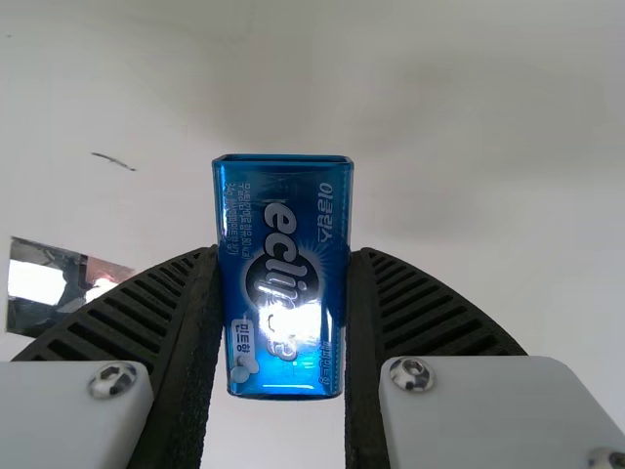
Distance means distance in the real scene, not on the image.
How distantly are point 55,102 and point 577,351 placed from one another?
306mm

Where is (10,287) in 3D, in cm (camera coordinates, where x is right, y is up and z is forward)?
(-17.6, -3.1, 22.0)

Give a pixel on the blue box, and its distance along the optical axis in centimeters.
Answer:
[283,278], 10.8 centimeters

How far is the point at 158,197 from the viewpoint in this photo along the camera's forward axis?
7.95 inches

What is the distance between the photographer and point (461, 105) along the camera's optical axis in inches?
7.15

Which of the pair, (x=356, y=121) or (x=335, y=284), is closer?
(x=335, y=284)

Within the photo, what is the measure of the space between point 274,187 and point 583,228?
0.173m

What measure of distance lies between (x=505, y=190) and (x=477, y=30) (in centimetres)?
7.6

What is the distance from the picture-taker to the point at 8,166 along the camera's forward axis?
20.3cm

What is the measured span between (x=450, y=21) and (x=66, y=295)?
0.248 m

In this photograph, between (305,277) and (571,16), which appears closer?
(305,277)

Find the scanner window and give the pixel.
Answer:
[63, 283]

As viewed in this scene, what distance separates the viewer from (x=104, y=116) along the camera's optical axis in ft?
0.634

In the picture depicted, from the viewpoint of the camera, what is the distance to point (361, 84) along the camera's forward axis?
7.17 inches

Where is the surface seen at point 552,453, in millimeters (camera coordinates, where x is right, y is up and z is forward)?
(32, -30, 51)

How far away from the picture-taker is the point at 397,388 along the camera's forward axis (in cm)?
6.1

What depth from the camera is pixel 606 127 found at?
180mm

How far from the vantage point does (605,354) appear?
207 millimetres

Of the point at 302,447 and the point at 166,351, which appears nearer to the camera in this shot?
the point at 166,351
